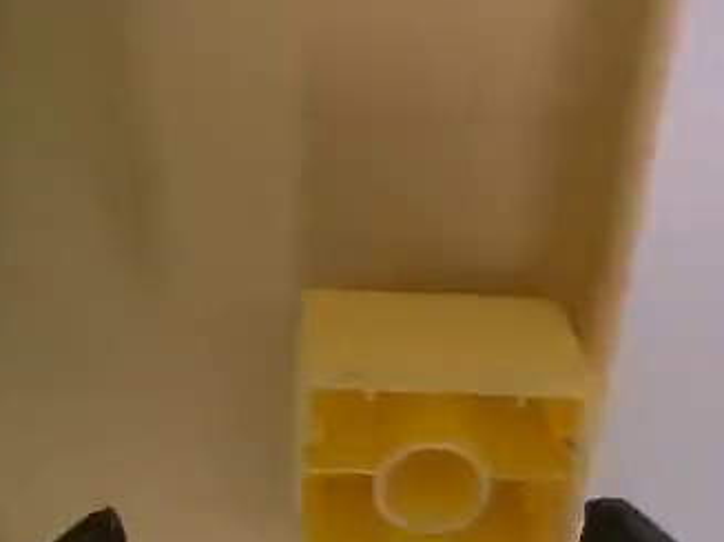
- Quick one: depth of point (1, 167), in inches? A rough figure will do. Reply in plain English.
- In camera coordinates, point (1, 167) has a depth of 4 inches.
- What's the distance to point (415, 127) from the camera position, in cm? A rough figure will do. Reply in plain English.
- From the viewpoint of this photo, point (415, 127) is 10 centimeters away.
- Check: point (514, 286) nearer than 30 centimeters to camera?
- Yes.
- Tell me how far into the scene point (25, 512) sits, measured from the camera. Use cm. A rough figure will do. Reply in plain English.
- Point (25, 512) lies at roughly 13 centimeters from the camera.
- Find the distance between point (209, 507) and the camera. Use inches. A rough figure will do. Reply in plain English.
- The camera sees point (209, 507) at a depth of 5 inches.
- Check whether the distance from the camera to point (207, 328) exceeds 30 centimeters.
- No.
